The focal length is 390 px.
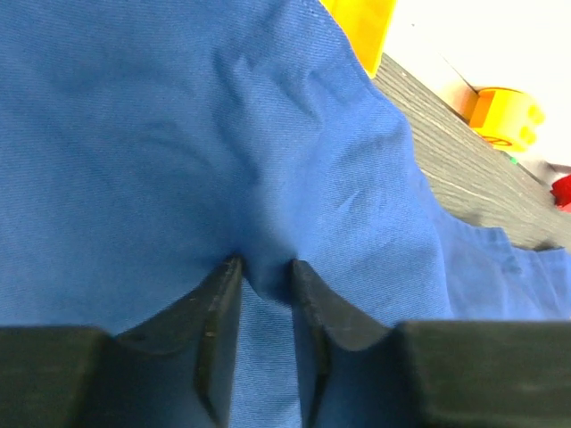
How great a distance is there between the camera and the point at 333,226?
15.9 cm

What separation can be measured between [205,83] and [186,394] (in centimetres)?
9.5

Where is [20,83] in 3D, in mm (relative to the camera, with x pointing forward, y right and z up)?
(98, -70, 34)

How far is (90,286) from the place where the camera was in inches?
4.59

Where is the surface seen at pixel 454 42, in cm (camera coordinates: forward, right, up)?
(22.2, 9.6, 9.7)

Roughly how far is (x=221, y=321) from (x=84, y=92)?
7.6 cm

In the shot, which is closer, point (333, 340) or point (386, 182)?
point (333, 340)

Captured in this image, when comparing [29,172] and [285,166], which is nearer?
[29,172]

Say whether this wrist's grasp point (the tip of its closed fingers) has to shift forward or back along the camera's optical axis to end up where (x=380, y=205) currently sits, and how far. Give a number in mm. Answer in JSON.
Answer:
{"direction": "forward", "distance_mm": 22}

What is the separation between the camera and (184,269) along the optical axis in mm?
130

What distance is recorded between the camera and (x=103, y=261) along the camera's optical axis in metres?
0.118

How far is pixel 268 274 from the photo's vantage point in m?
0.140

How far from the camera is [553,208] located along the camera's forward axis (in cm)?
48.5

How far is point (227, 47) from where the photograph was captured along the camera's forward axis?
12.4 centimetres

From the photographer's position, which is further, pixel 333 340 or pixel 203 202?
pixel 203 202

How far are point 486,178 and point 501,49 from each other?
0.134 m

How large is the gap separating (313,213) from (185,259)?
2.04 inches

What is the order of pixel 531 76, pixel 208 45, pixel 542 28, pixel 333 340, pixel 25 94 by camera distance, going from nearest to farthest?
pixel 333 340 → pixel 25 94 → pixel 208 45 → pixel 542 28 → pixel 531 76

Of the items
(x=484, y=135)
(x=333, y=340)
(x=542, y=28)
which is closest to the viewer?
(x=333, y=340)

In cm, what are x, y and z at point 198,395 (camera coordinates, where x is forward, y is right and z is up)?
(7.1, -1.6, -3.4)

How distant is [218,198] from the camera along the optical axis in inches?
5.17

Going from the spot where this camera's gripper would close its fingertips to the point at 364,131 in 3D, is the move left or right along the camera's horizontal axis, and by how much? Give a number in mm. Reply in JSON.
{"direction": "right", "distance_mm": 41}

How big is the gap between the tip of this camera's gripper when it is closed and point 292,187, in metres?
0.032

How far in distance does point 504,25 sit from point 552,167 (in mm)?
320

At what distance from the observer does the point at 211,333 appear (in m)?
0.083

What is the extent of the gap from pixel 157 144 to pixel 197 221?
28 millimetres

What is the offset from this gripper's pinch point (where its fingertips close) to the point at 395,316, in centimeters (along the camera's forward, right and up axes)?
(2.1, 5.6, -2.6)
